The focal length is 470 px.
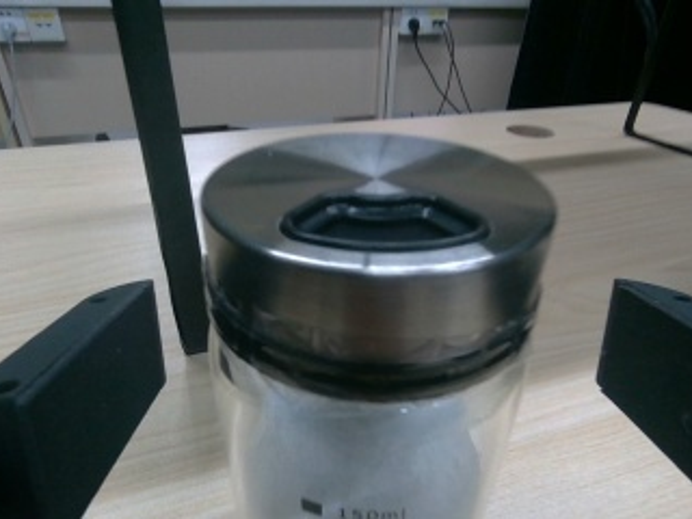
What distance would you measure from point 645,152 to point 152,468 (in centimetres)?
51.3

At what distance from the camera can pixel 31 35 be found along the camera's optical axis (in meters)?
1.254

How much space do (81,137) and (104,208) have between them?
4.451ft

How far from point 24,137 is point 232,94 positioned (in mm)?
633

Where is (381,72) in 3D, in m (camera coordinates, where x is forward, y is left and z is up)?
(1.604, -0.121, 0.640)

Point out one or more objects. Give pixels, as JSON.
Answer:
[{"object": "jar", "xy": [373, 325]}]

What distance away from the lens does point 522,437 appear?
16.2cm

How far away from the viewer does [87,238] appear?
27.2cm

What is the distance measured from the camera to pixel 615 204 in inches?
13.64

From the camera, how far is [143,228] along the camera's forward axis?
0.285 metres

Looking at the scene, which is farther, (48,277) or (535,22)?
(535,22)

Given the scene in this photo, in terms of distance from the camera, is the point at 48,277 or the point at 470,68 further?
the point at 470,68

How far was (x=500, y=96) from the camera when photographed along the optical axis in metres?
1.812

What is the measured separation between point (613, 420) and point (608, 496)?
33mm

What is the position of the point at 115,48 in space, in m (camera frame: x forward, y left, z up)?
(1.337, 0.668, 0.612)

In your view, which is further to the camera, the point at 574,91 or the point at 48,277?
the point at 574,91

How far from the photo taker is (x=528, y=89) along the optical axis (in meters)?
1.487

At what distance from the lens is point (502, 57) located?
1732 mm
